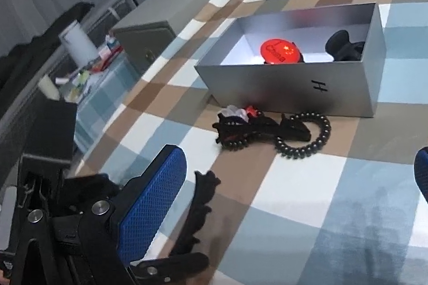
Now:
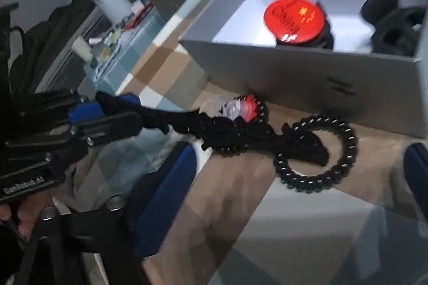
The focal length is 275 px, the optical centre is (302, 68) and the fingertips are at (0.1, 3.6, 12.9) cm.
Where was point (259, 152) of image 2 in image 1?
[263, 138]
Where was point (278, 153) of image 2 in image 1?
[277, 137]
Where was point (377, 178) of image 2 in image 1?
[345, 142]
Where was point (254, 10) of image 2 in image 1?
[242, 50]
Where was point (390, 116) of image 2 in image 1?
[349, 106]
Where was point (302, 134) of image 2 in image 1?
[294, 122]
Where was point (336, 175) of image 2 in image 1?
[319, 143]
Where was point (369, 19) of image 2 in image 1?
[331, 51]
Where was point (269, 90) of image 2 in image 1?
[265, 99]
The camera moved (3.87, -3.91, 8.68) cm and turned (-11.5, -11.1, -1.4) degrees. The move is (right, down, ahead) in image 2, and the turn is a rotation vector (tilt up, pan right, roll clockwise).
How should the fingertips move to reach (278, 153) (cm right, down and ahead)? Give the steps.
Same point in image 1: (277, 137)
Lens distortion: small
Without the rotation = (277, 137) rotated by (11.5, 11.1, 1.4) degrees = (330, 80)
Disparity in y = 80 - 153 = -73 px
Pixels from centre = 80 - 68 = 12 px
Depth = (focal length * move down - pixels from centre * move ahead) / disparity = (275 * (-3.91) - 12 * 8.68) / (-73) = (-1075.25 - 104.16) / (-73) = -1179.41 / (-73) = 16.2 cm
Right of the camera ~ -1.5 cm
Down from the camera ~ 5.2 cm
From the fingertips = (right, down, depth) - fingertips = (-1.5, 5.2, 16.2) - (0.1, 3.6, 12.9) = (-1.6, 1.6, 3.3) cm
Between the fingers? no
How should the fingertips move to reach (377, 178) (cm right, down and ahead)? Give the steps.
Same point in image 1: (345, 142)
Lens distortion: large, but it mostly cancels out here
Without the rotation = (345, 142) rotated by (11.5, 11.1, 1.4) degrees = (398, 89)
Disparity in y = 89 - 178 = -89 px
Pixels from centre = 89 - 68 = 21 px
Depth = (focal length * move down - pixels from centre * move ahead) / disparity = (275 * (-3.91) - 21 * 8.68) / (-89) = (-1075.25 - 182.28) / (-89) = -1257.53 / (-89) = 14.1 cm
Right of the camera ~ 4.2 cm
Down from the camera ~ 6.2 cm
From the fingertips = (right, down, depth) - fingertips = (4.2, 6.2, 14.1) - (0.1, 3.6, 12.9) = (4.1, 2.6, 1.2) cm
Between the fingers? no
